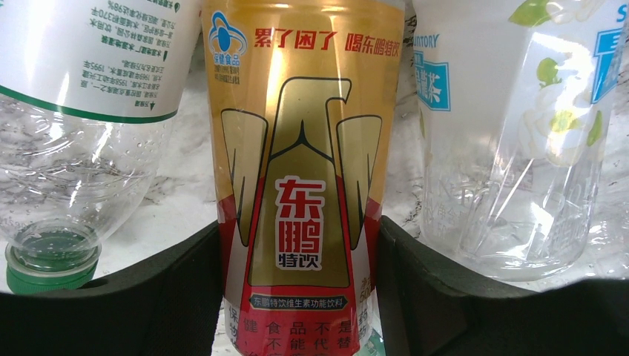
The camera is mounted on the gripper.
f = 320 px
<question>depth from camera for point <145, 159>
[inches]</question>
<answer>6.3</answer>
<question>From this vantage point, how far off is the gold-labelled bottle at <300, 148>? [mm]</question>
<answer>93</answer>
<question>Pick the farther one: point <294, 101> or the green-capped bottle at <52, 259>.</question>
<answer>green-capped bottle at <52, 259></answer>
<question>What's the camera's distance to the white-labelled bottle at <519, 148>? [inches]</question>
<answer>3.9</answer>
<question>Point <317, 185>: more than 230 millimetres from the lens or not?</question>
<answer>No</answer>
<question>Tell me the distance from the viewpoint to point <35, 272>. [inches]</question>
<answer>5.2</answer>
